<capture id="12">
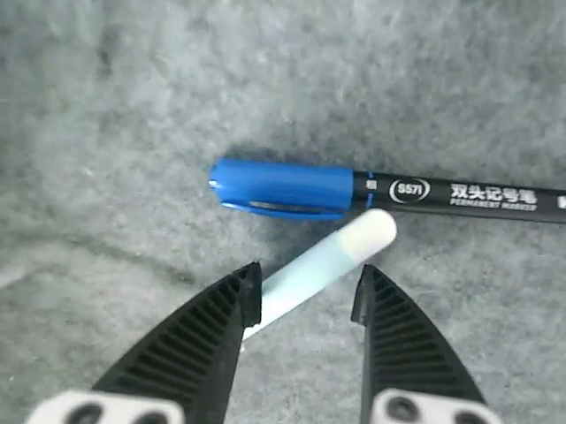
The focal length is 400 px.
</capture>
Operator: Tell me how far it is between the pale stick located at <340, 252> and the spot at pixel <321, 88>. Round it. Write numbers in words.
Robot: Five centimetres
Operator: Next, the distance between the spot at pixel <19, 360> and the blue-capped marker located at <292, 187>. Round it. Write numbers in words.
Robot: Thirteen centimetres
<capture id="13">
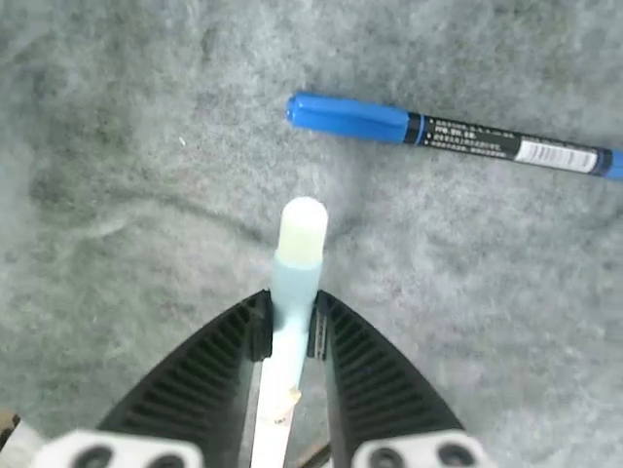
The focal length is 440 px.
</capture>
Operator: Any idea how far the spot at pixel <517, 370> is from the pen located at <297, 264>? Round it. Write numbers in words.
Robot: Sixteen centimetres
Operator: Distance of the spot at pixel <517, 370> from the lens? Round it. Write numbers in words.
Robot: Twenty-two centimetres
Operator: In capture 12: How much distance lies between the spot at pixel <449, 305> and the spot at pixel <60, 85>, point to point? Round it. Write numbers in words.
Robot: Fourteen centimetres
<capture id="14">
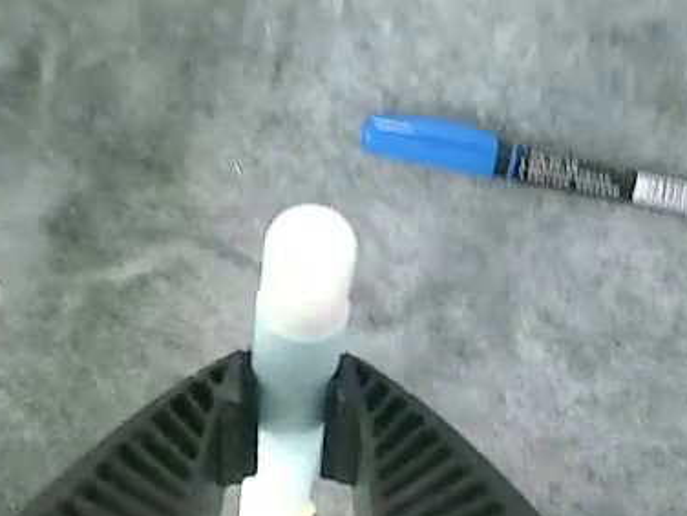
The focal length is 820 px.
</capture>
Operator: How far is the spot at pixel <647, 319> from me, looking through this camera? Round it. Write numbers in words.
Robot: Twenty-five centimetres
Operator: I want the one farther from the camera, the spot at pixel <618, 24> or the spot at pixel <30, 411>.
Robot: The spot at pixel <30, 411>
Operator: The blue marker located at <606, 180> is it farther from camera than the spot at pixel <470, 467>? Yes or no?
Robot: Yes
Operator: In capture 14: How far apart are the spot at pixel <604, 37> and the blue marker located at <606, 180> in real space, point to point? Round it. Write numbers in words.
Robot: Four centimetres
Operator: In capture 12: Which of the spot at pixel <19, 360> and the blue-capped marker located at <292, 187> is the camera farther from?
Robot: The spot at pixel <19, 360>
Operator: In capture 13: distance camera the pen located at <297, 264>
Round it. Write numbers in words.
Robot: Twelve centimetres
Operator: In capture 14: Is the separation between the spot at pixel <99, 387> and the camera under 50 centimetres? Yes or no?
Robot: Yes
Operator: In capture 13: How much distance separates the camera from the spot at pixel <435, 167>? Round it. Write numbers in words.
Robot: Seventeen centimetres
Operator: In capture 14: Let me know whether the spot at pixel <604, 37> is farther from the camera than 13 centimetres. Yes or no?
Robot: Yes
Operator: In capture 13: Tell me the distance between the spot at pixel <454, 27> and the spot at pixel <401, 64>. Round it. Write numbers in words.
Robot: Two centimetres
